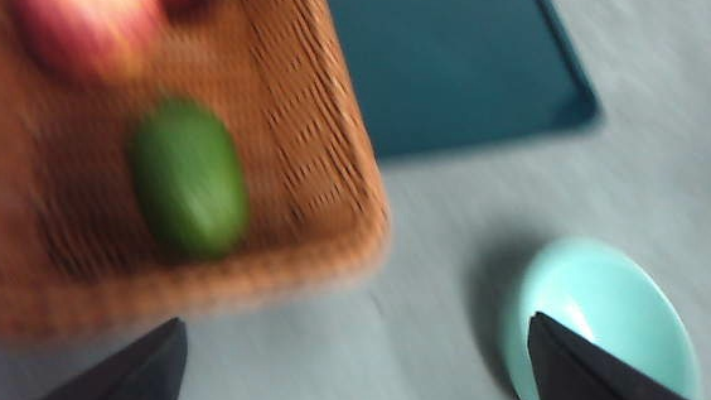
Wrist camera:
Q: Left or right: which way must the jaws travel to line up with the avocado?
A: Easy: left.
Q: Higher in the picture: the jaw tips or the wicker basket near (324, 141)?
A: In the picture, the wicker basket near (324, 141) appears higher than the jaw tips.
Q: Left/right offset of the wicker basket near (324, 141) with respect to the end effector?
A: My estimate is 2.1 cm left.
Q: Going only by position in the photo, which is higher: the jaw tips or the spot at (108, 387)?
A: The jaw tips are higher in the photo.
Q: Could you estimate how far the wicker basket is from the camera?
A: Estimated at 32.1 cm.
